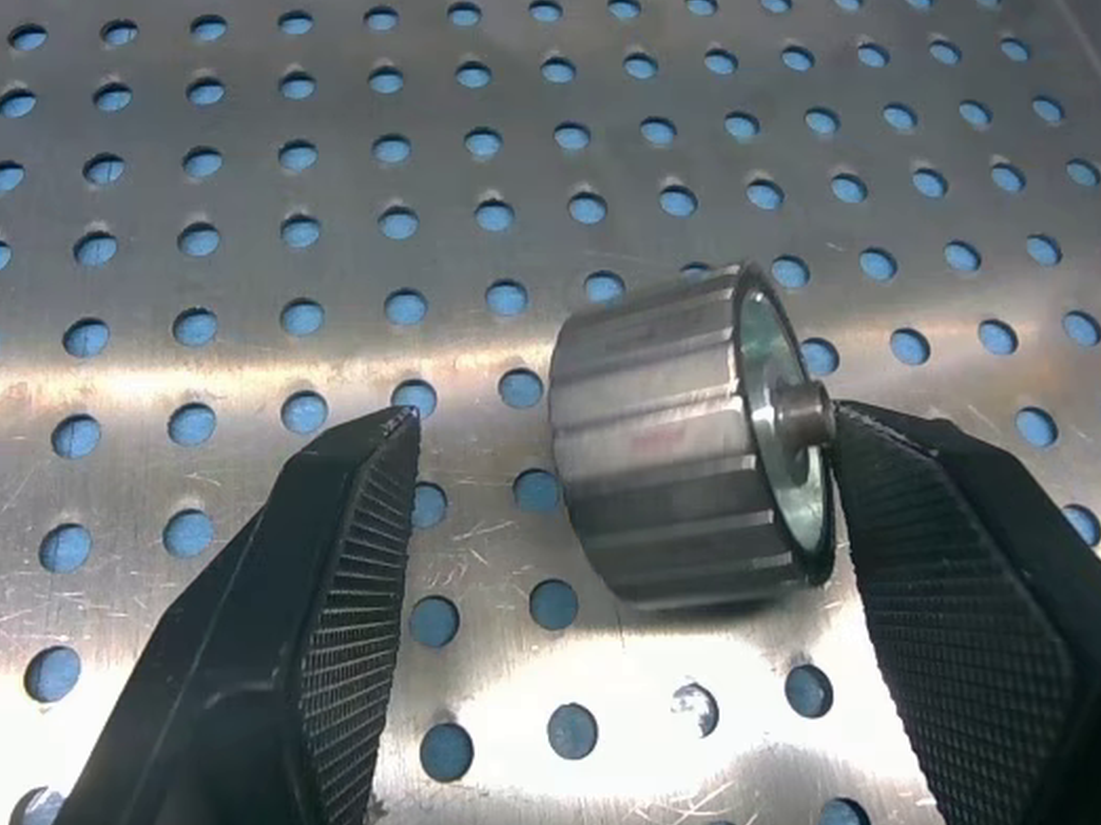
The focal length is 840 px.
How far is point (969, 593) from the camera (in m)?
0.070
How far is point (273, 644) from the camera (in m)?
0.062
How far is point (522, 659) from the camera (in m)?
0.121
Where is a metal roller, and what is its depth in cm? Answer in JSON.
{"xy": [690, 416], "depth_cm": 9.7}
